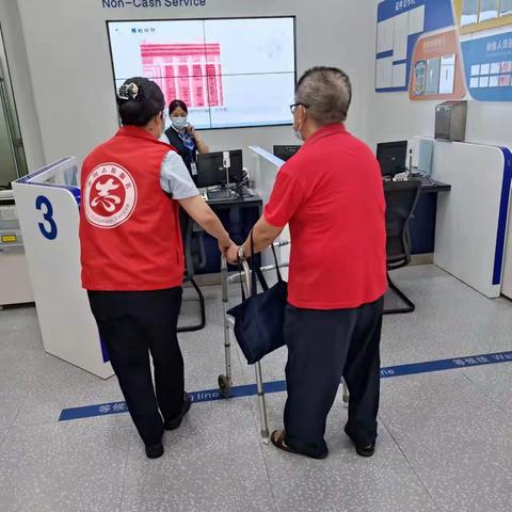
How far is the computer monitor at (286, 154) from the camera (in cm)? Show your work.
Endpoints: (273, 147), (300, 147)
True size: about 24.1 cm
Apparent size = 300 - 273 = 27 px
Focal length: about 470 px
Distance from the camera = focal length * true size / apparent size = 470 * 24.1 / 27 = 419.5 cm
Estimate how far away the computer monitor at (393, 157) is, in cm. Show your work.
Endpoints: (391, 141), (391, 177)
True size: about 29.5 cm
Apparent size = 177 - 141 = 36 px
Distance from the camera = focal length * true size / apparent size = 470 * 29.5 / 36 = 385.1 cm
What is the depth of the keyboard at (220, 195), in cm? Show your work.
Endpoints: (207, 195), (231, 192)
True size: about 19.5 cm
Apparent size = sqrt((231 - 207)^2 + (195 - 192)^2) = 24 px
Distance from the camera = focal length * true size / apparent size = 470 * 19.5 / 24 = 381.9 cm
